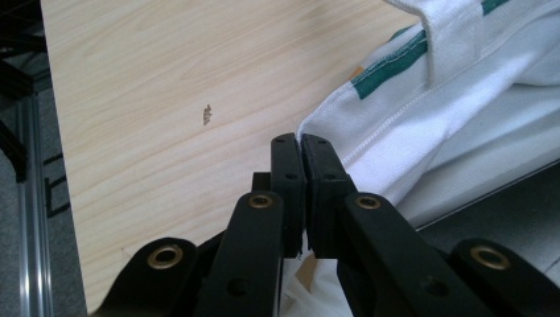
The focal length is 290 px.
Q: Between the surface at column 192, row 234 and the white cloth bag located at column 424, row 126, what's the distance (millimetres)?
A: Roughly 143 millimeters.
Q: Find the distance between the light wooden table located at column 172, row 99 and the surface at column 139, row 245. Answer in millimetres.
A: Roughly 104 millimeters.
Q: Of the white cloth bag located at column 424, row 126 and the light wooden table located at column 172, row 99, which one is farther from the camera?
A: The light wooden table.
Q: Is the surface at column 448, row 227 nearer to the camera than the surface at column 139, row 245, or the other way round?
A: The surface at column 448, row 227.
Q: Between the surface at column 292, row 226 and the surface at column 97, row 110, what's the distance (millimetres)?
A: Roughly 208 millimeters.
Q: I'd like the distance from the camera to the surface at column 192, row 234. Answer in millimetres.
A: Roughly 178 millimeters.
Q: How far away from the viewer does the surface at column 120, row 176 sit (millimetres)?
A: Roughly 199 millimeters.
